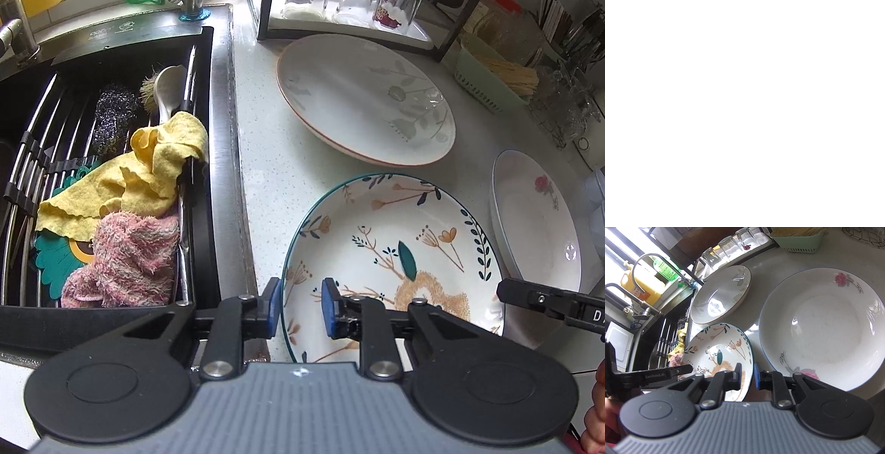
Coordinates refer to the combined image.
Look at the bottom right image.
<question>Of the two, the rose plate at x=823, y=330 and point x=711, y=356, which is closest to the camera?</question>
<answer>The rose plate at x=823, y=330.</answer>
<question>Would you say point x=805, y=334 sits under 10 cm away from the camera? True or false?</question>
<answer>False.</answer>
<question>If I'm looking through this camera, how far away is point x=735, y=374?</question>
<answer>Approx. 10.2 cm.</answer>
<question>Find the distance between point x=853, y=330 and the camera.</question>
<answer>Approx. 14.9 cm.</answer>
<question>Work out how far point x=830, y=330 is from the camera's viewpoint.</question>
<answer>Approx. 17.5 cm.</answer>
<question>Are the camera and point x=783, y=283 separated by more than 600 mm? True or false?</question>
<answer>False.</answer>
